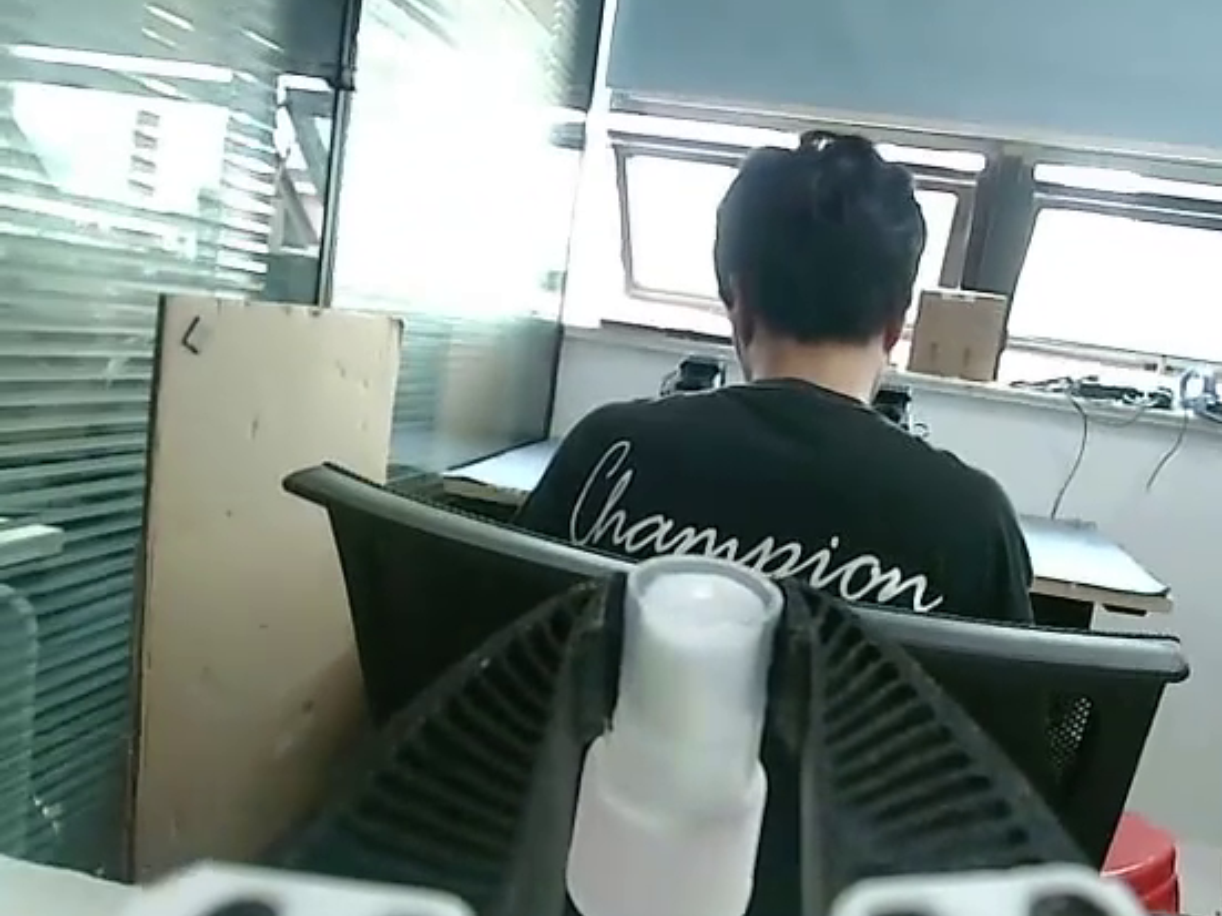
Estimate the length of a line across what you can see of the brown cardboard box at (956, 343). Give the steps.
Physical size ≈ 17.6 cm
Opposite edges: (952, 375), (963, 291)
Apparent size = √((963 − 952)² + (375 − 291)²) = 85 px
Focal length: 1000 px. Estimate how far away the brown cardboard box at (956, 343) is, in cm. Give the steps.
Depth = focal length × physical size / apparent size = 1000 × 17.6 / 85 = 207.1 cm
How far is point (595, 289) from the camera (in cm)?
228.5
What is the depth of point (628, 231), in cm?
226.0
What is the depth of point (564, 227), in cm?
200.1
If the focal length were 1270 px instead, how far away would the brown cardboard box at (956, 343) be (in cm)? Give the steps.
Depth = focal length × physical size / apparent size = 1270 × 17.6 / 85 = 263.0 cm
